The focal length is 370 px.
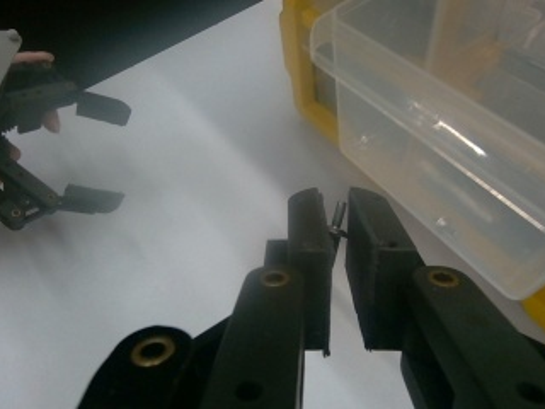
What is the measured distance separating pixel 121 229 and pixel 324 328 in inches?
11.77

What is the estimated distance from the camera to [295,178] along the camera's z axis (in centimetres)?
34.4

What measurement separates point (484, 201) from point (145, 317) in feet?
0.836

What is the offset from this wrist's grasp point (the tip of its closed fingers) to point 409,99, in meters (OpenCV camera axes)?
(0.028, -0.041, 0.008)

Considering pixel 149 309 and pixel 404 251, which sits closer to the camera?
pixel 404 251

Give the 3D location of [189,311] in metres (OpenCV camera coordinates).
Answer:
(-0.063, 0.082, 0.291)

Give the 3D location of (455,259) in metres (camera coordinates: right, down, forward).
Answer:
(0.143, 0.043, 0.278)

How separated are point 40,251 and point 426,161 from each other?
0.335 metres

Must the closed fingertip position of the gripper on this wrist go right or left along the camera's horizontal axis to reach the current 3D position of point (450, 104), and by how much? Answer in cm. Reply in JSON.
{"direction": "right", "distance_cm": 3.6}

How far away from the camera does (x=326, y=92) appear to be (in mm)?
340

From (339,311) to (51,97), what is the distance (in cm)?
27.1

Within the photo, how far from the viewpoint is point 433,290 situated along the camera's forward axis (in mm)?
66

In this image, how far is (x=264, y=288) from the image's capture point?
2.76 inches

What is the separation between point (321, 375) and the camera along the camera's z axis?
0.825 feet

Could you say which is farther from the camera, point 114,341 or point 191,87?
point 191,87

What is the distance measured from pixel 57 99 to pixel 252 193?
170mm

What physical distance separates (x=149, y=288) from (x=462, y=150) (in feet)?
0.871

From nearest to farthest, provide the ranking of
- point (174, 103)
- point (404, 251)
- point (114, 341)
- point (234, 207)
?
point (404, 251)
point (114, 341)
point (234, 207)
point (174, 103)

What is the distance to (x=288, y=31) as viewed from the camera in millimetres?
301

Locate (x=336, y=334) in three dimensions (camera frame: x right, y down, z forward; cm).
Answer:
(4.6, 9.4, 26.4)

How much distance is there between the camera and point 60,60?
1.525 ft

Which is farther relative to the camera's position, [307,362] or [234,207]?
[234,207]

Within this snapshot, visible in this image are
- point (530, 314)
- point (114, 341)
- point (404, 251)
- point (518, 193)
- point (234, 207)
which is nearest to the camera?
point (404, 251)

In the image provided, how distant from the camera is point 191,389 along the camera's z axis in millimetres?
57

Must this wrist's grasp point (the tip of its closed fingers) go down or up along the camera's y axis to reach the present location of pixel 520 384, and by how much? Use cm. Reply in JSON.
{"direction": "down", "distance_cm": 1.7}

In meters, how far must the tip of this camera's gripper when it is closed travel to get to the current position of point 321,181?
0.230

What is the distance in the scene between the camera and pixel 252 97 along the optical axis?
0.409 m
